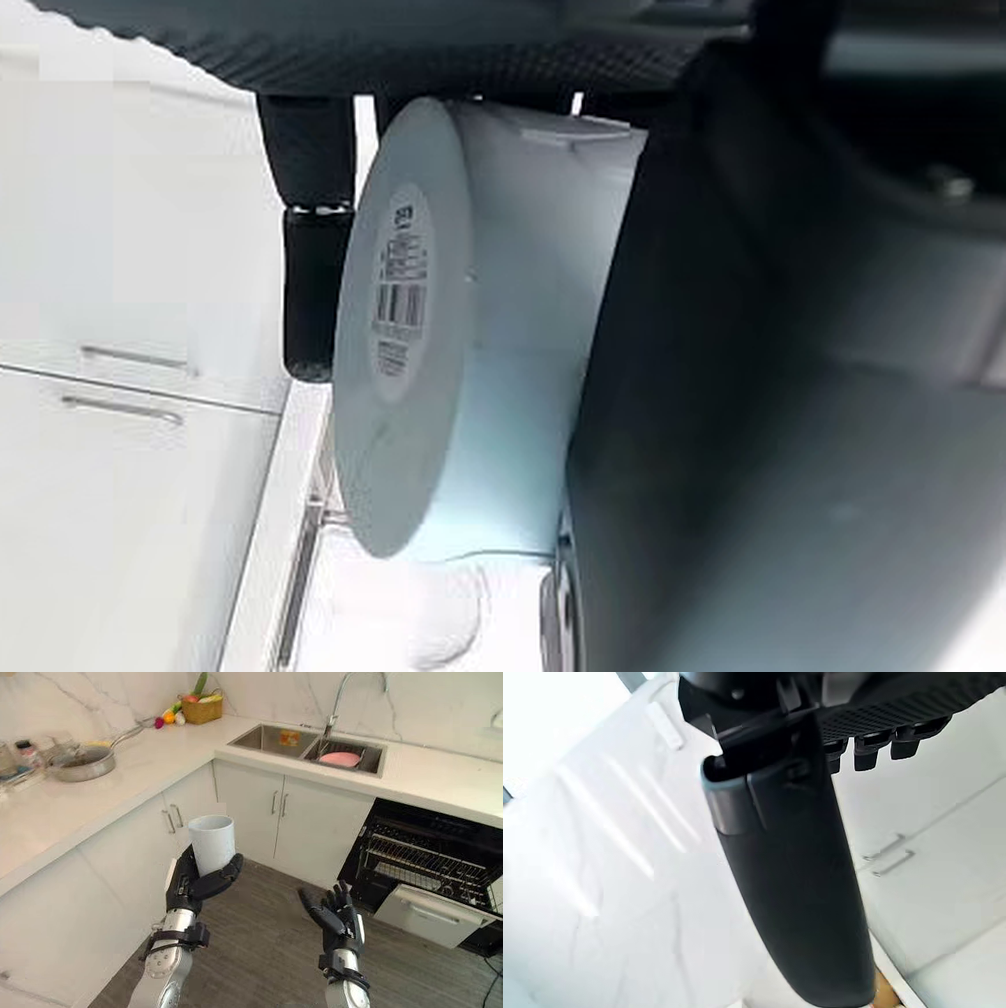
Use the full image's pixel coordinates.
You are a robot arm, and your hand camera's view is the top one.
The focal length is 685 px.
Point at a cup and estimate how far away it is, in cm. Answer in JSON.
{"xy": [469, 333], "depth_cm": 7.0}
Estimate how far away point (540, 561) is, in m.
0.079
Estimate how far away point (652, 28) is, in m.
0.065
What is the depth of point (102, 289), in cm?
82.8
